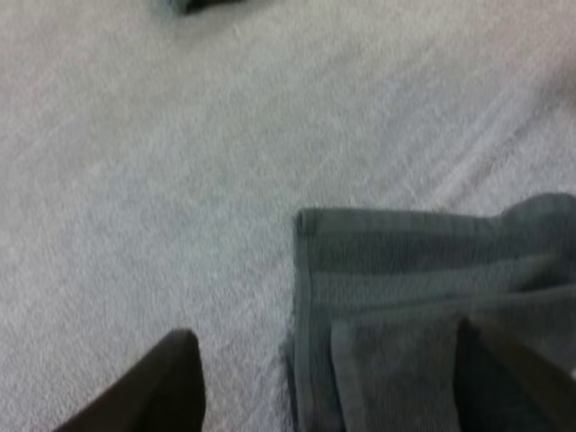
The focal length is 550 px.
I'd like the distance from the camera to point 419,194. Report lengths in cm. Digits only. 39.2
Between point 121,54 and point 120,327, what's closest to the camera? point 120,327
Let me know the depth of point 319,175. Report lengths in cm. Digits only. 39.5
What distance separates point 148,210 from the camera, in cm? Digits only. 38.1
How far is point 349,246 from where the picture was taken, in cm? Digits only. 36.5
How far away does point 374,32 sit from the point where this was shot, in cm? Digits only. 44.2
